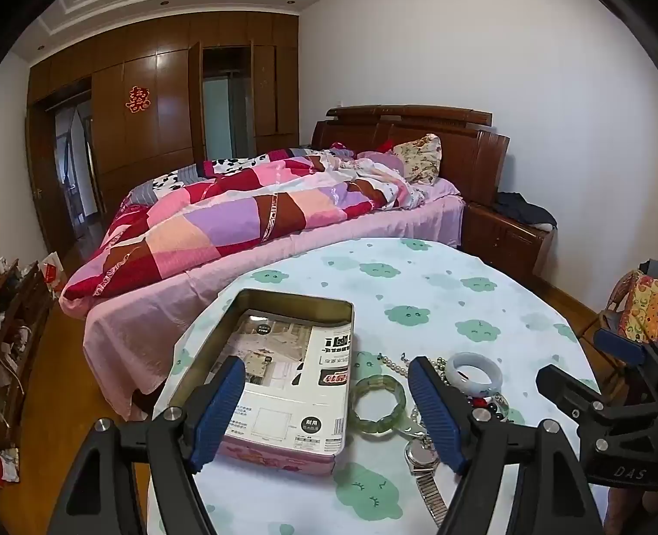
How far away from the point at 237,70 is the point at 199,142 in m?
1.353

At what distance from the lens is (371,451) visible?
0.198 metres

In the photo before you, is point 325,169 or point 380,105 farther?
point 380,105

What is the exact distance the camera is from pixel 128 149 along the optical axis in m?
2.153

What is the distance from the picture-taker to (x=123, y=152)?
212.4cm

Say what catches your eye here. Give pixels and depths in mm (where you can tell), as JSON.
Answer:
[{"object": "green bangle", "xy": [377, 407]}, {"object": "open tin", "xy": [280, 372], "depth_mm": 276}]

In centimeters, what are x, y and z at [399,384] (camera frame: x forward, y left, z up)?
(24.9, -7.3, -11.9)

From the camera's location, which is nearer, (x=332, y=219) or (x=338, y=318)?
(x=338, y=318)

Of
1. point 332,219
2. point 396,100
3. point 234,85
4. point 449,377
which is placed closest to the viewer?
point 449,377

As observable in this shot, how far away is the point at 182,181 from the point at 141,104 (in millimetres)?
1691

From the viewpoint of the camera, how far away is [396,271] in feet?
1.518

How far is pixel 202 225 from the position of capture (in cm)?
81.1

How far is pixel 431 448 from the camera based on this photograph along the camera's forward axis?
18.8cm

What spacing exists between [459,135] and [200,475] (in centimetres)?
195.3

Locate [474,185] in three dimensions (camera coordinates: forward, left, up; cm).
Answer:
(145.5, -91.7, 53.9)

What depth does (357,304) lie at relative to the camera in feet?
1.285

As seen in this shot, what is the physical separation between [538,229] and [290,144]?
3.158 m

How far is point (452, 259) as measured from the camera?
497 mm
